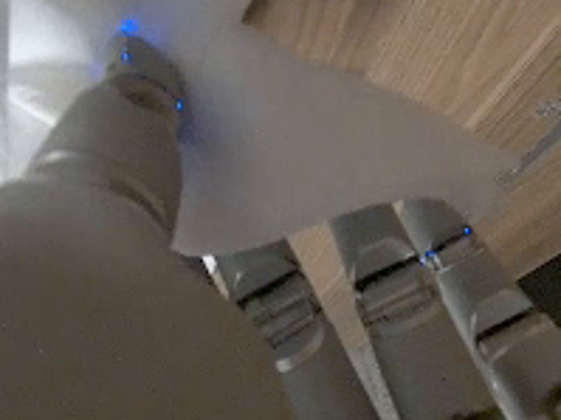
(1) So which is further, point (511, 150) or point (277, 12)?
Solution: Point (511, 150)
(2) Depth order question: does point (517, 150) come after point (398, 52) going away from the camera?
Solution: Yes
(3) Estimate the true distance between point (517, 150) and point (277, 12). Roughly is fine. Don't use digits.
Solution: Nine inches
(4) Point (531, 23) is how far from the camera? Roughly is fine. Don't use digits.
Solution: Eleven inches
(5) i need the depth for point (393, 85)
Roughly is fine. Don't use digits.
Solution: Eleven inches
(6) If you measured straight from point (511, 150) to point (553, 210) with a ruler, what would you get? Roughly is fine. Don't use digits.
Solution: Seven inches
